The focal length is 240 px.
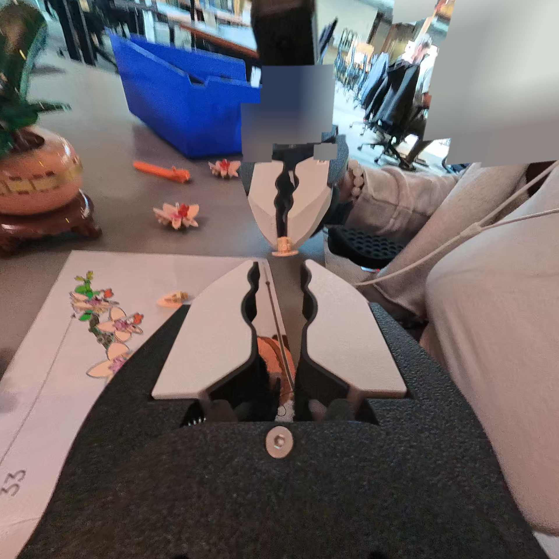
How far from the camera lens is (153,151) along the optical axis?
14.37 inches

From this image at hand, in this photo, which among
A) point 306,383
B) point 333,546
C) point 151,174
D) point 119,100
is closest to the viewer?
point 333,546

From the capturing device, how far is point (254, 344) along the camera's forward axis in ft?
0.25

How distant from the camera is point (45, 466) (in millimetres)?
116

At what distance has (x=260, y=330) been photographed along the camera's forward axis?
19.9 centimetres

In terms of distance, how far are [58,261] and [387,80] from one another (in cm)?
374.7

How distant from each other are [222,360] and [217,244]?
0.672ft

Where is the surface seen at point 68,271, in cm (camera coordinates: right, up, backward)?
(-17.2, 0.7, -19.2)

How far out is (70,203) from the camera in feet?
0.67

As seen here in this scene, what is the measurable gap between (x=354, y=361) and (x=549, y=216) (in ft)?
0.71

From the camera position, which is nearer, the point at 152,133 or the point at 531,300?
the point at 531,300

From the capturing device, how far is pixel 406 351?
74mm

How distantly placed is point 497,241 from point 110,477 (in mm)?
269

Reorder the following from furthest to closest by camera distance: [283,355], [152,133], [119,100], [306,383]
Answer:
[119,100]
[152,133]
[283,355]
[306,383]

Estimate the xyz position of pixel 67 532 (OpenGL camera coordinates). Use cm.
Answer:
(-3.5, -4.2, -3.9)

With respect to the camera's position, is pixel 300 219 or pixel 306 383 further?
pixel 300 219

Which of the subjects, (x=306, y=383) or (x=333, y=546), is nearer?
(x=333, y=546)

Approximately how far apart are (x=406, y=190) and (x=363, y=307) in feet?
0.81

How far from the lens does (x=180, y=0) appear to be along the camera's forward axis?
377.8 cm

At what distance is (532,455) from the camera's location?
0.406ft

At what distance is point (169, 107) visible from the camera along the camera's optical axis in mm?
335

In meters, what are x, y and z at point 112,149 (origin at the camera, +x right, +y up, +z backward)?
(-0.240, 0.186, -0.338)

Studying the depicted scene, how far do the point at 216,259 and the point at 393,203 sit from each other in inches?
8.42
